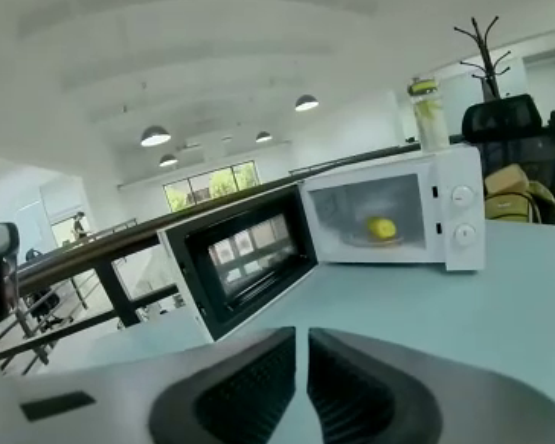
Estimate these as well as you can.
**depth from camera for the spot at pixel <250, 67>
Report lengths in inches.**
It's roughly 163.8 inches from the lens.

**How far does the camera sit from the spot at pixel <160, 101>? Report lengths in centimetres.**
Roughly 427.2 centimetres.

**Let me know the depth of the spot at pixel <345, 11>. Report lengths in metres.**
Maybe 2.952 metres.

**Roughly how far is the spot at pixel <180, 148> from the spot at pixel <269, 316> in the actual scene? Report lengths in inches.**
About 264.4 inches, straight-line.

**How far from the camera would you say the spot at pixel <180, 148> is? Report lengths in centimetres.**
About 618.6 centimetres.

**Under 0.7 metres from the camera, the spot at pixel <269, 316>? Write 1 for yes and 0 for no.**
1

